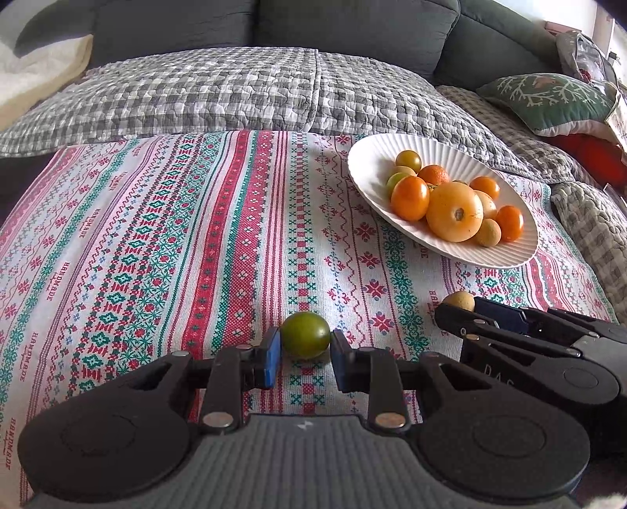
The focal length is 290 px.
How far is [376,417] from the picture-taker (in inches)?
2.46

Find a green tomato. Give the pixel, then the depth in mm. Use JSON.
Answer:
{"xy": [306, 335], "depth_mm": 146}

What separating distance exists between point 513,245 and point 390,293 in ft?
0.451

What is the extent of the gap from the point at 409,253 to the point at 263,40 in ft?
2.639

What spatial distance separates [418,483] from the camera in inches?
1.57

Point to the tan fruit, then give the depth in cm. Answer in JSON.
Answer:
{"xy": [457, 300], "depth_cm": 18.7}

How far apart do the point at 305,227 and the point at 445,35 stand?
34.05 inches

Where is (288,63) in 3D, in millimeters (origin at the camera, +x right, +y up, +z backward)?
(-33, 411, -480)

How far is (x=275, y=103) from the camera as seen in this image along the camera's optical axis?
0.334 metres

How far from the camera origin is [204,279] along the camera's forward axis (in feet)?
0.655

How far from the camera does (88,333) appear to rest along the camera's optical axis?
0.157 metres

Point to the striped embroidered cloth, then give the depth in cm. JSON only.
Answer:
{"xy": [157, 255], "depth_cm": 20.6}

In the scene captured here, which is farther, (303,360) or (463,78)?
(463,78)

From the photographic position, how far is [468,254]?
20.7cm

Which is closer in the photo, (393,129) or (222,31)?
(393,129)

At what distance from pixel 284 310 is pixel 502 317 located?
15.0cm

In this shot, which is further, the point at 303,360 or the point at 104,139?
the point at 104,139

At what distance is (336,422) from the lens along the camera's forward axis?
0.061m

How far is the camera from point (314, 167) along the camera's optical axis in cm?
29.3

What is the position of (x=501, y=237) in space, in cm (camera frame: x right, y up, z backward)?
(18.2, 2.9, -22.7)
